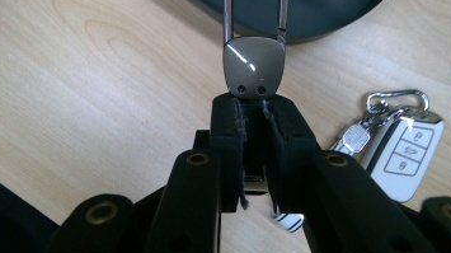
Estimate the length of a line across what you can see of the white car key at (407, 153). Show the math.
Real size ≈ 3.9 cm
Edges: (375, 137), (428, 163)
Size in the image = √((428 − 375)² + (163 − 137)²) = 59 px
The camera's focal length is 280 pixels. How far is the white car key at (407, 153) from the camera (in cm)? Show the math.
Depth = focal length × real size / size in the image = 280 × 3.9 / 59 = 18.5 cm
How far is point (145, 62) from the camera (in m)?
0.202
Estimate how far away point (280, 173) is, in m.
0.080
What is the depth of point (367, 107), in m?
0.197
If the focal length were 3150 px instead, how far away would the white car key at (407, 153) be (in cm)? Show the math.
Depth = focal length × real size / size in the image = 3150 × 3.9 / 59 = 208.2 cm
